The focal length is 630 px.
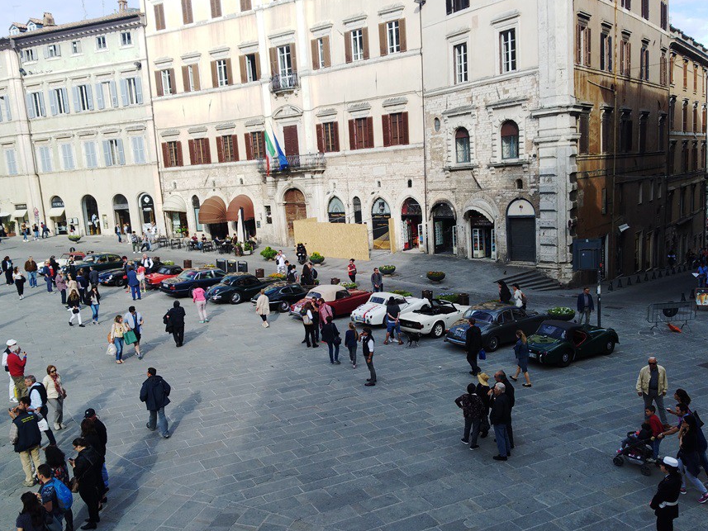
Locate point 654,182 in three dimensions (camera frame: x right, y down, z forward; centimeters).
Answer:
(2011, -551, 4309)

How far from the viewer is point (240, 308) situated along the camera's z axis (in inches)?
1087

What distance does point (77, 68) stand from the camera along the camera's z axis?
49129mm

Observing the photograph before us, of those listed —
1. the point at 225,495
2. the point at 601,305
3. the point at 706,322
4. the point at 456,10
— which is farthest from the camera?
the point at 456,10

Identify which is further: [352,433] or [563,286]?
[563,286]

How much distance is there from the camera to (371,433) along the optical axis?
13.9 metres

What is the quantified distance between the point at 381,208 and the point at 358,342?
20.7 m

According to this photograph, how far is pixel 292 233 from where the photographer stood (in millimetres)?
44235

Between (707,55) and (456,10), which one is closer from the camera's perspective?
(456,10)

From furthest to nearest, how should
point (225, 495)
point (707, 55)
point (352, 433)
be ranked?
1. point (707, 55)
2. point (352, 433)
3. point (225, 495)

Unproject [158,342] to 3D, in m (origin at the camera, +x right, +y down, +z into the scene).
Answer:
(-6.99, 2.74, 22.31)

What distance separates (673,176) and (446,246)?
2058cm

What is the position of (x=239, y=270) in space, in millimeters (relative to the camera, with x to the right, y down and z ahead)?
(-6084, 269, 33323)

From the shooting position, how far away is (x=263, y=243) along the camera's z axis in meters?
45.7

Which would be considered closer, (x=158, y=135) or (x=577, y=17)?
(x=577, y=17)

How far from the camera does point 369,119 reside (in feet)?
130

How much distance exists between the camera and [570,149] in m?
31.5

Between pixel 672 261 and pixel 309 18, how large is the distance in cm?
3133

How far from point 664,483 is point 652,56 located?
39.9 meters

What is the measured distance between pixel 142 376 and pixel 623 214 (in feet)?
101

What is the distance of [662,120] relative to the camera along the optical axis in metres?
44.1

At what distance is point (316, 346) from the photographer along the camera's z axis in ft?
70.6

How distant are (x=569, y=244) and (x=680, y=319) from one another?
861 centimetres
